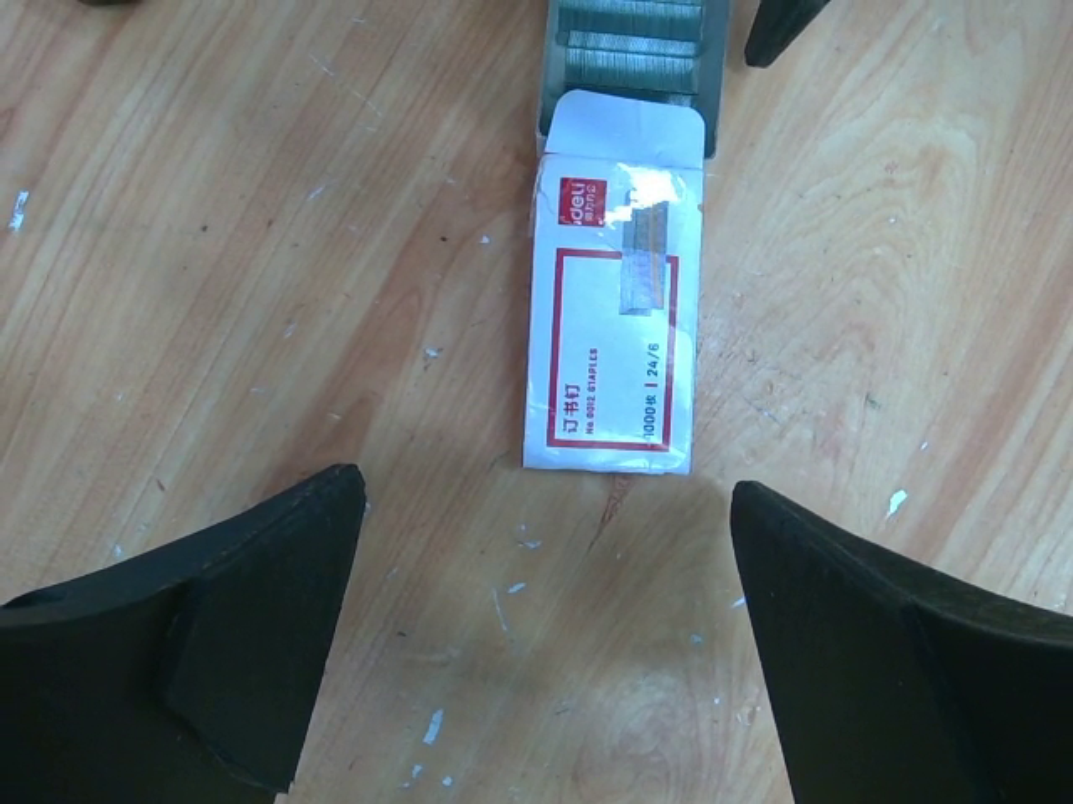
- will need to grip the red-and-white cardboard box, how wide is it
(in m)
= 0.036
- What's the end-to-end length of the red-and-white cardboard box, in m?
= 0.081
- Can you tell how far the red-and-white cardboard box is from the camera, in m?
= 0.141
